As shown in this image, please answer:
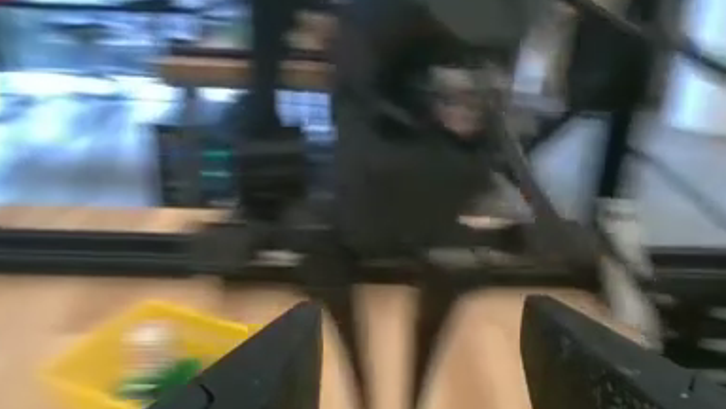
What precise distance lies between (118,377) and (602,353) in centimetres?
51.3

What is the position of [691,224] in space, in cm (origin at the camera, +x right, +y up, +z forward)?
(158.7, -9.6, 291.8)

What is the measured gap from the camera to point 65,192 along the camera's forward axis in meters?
3.11

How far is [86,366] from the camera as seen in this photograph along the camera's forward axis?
499 millimetres

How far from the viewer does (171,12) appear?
417.1cm

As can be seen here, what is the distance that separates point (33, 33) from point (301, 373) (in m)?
4.89

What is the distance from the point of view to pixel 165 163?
2.66m

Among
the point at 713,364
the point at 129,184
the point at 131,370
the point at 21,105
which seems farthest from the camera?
the point at 21,105

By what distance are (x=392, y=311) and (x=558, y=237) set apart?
1.194 feet

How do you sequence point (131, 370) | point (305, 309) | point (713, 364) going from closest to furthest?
point (305, 309) < point (131, 370) < point (713, 364)

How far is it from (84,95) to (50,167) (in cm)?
115.7

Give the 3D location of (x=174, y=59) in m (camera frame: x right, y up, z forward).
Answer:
(-0.609, 0.469, 2.000)

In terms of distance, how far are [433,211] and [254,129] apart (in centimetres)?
37.9

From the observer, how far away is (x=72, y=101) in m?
4.49

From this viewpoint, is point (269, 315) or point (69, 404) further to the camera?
point (269, 315)

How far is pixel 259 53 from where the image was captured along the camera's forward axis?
55.4 centimetres

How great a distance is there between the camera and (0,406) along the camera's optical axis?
0.48 meters

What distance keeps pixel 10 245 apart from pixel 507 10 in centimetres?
68.1

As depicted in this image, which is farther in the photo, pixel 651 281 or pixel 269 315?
pixel 651 281

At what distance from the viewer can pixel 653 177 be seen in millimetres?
3511

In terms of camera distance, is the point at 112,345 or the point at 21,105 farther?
the point at 21,105

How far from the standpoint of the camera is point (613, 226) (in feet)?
2.04

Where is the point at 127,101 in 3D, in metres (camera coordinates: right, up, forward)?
(-1.688, 0.739, 4.426)
